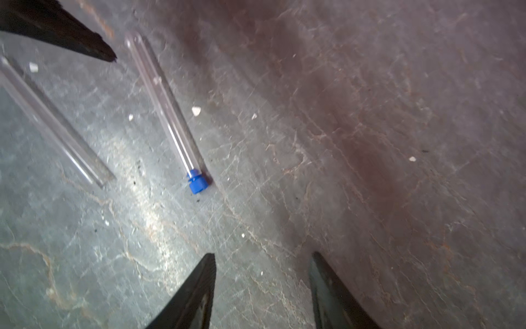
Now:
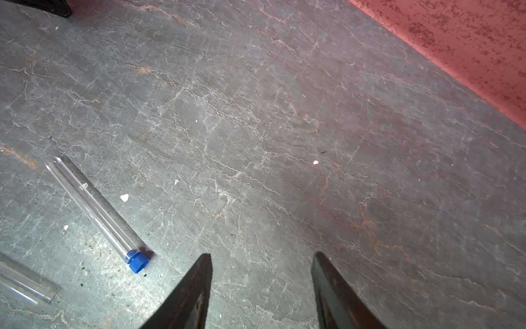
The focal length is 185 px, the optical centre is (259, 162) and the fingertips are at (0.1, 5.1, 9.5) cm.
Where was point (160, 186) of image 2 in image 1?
[236, 113]
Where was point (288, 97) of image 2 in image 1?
[407, 69]
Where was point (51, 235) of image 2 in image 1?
[114, 119]
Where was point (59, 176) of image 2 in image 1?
[137, 59]
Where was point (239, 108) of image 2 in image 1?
[346, 60]
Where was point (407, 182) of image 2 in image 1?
[508, 225]
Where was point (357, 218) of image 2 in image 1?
[436, 239]
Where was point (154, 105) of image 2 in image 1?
[252, 17]
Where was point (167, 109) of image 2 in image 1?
[265, 28]
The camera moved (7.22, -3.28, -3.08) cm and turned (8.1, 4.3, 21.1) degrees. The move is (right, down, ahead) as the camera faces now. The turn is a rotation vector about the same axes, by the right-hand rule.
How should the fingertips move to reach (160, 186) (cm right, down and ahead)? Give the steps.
Same point in image 1: (236, 113)
Lens distortion: small
Corrected for the turn = (236, 113) rotated by (-8.1, -4.3, -21.1) degrees = (211, 153)
Shift in x = 211 − 160 = 51 px
Pixels from centre = 211 − 259 = -48 px
Depth = (focal length × move right − pixels from centre × move ahead) / shift = (185 × 7.22 − (-48) × (-3.08)) / 51 = (1335.7 − 147.84) / 51 = 1187.86 / 51 = 23.3 cm
Right of the camera ≈ -12.6 cm
Down from the camera ≈ 2.8 cm
From the fingertips = (right, down, depth) − fingertips = (-12.6, 2.8, 23.3) − (0.1, 5.1, 9.5) = (-12.7, -2.3, 13.8) cm
If I closed now, would that point be between the fingertips? no
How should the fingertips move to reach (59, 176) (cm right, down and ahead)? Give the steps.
Same point in image 1: (137, 59)
Lens distortion: small, but non-square pixels can throw off triangulation
Depth ≈ 20.9 cm
Right of the camera ≈ -22.8 cm
Down from the camera ≈ 1.5 cm
From the fingertips = (right, down, depth) − fingertips = (-22.8, 1.5, 20.9) − (0.1, 5.1, 9.5) = (-22.9, -3.6, 11.4) cm
If I closed now, would that point be between the fingertips? no
